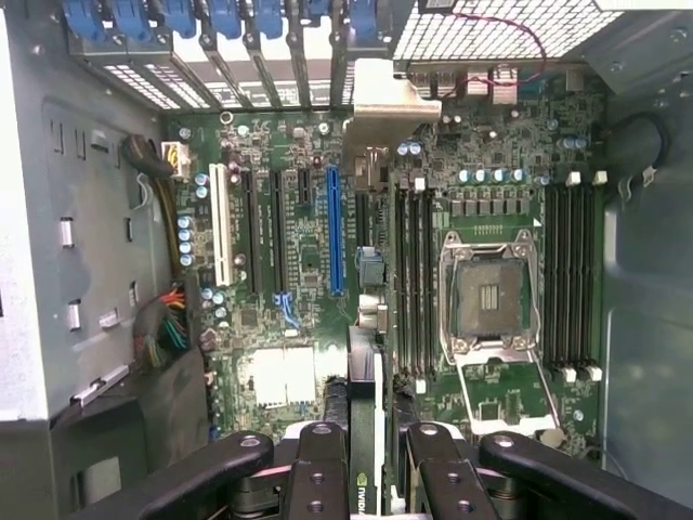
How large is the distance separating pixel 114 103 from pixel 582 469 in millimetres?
271

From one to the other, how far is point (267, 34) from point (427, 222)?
0.172 m

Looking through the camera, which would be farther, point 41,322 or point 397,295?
point 397,295

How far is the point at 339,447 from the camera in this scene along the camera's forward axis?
0.097m

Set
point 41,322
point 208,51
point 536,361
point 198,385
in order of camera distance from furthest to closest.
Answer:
point 536,361 → point 198,385 → point 208,51 → point 41,322

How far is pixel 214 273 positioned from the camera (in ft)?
1.027

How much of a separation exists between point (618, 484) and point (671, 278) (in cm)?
24.2

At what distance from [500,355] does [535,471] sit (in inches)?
9.64

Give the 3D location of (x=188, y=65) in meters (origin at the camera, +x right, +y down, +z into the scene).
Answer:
(-0.081, -0.103, 0.219)

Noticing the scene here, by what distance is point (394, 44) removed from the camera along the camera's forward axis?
246mm

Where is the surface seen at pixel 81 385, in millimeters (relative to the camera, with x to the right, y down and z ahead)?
(-124, 57, 199)

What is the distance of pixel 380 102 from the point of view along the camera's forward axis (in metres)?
0.114

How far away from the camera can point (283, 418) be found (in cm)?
32.8

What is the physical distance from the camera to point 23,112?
170mm

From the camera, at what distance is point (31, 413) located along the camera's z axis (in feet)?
0.573

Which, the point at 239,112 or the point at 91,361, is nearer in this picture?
the point at 91,361

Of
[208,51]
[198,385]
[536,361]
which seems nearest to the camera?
[208,51]

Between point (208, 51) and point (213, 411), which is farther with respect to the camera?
point (213, 411)

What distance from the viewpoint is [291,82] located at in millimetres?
253

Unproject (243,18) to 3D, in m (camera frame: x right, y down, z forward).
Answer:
(-0.047, -0.113, 0.194)

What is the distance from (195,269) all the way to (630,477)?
353mm

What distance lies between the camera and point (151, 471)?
0.694 feet

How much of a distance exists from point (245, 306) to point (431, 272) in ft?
0.464
